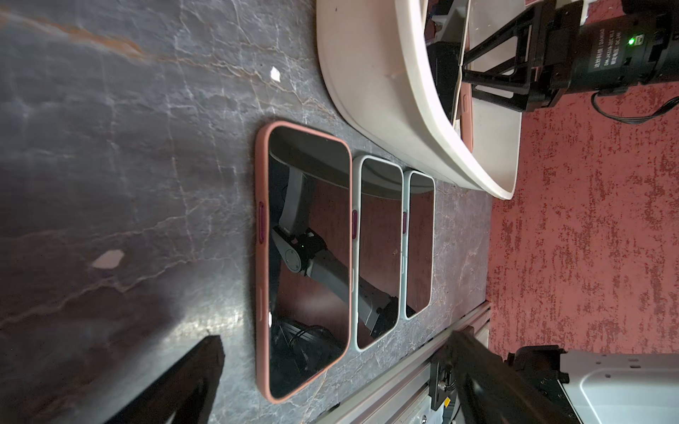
Getting the TCP in line with the pink-cased phone located at (262, 224) takes 39 millimetres to the left and 25 millimetres up.
Ignoring sideways offset, the pink-cased phone located at (262, 224) is ahead of the fingertips along the tool axis by 46 millimetres.
